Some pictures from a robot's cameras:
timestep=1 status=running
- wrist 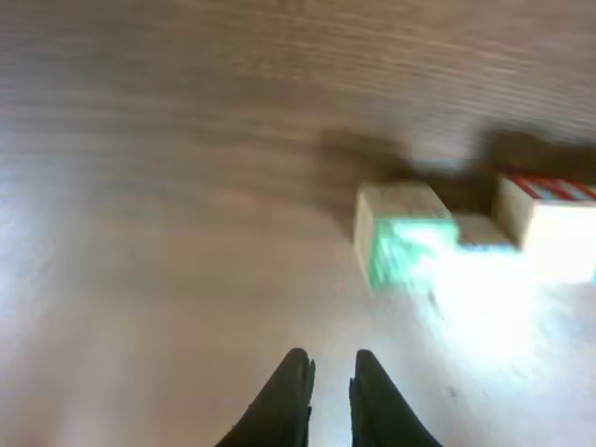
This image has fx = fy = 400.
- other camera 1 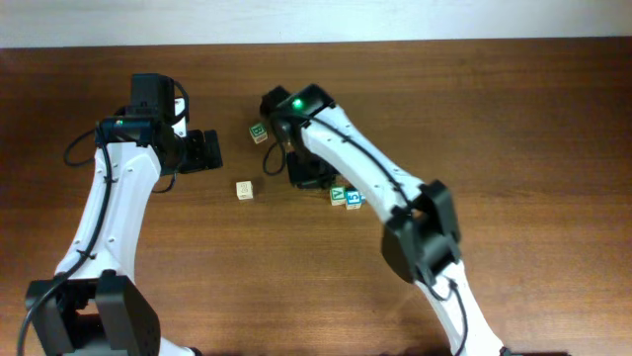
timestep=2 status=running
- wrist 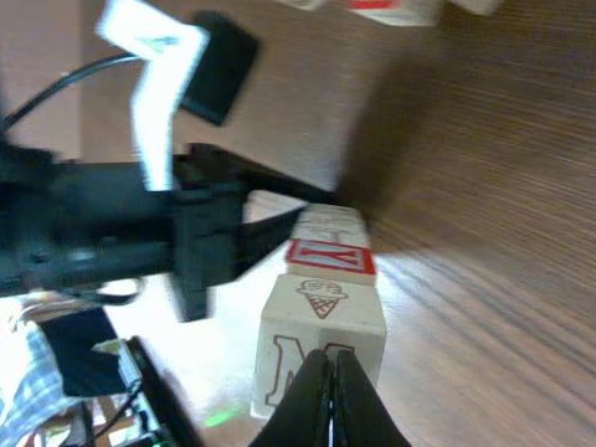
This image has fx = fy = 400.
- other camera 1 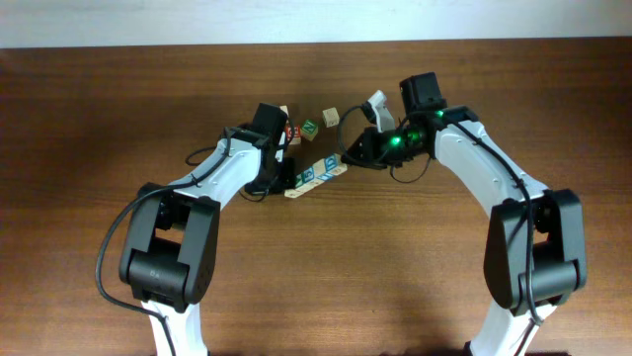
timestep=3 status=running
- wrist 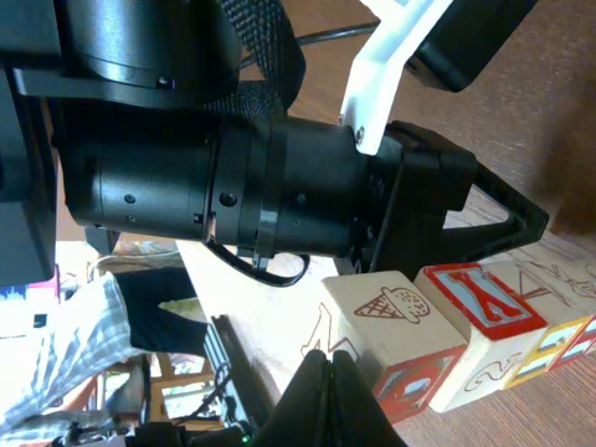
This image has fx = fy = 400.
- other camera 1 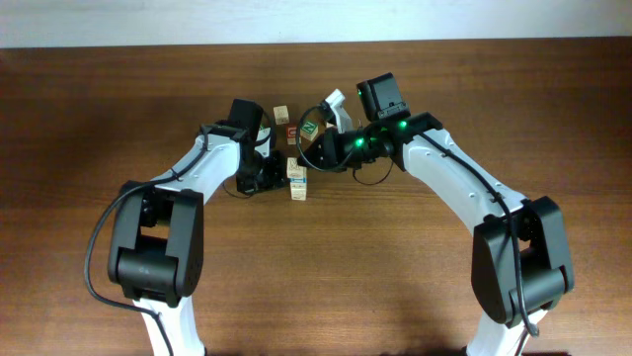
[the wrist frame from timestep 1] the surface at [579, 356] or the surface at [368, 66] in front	The surface at [368, 66]
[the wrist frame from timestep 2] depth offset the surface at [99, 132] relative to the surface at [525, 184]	52.7 centimetres
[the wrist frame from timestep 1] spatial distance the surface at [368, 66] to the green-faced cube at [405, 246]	6.3 centimetres
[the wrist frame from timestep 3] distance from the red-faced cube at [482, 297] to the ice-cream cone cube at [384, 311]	3.8 centimetres
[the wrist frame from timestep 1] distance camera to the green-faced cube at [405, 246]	13.2 centimetres
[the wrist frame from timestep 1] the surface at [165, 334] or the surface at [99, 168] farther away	The surface at [165, 334]
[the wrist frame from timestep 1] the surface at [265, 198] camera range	16.0 centimetres
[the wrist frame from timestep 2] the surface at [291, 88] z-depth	27.9 centimetres
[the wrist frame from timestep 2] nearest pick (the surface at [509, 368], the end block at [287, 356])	The end block at [287, 356]
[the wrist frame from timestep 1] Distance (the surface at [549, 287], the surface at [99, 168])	20.5 centimetres
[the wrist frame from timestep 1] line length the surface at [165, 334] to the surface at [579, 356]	22.2 centimetres
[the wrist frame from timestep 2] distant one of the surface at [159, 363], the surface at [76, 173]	The surface at [159, 363]
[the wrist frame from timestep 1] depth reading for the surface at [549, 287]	18.8 centimetres
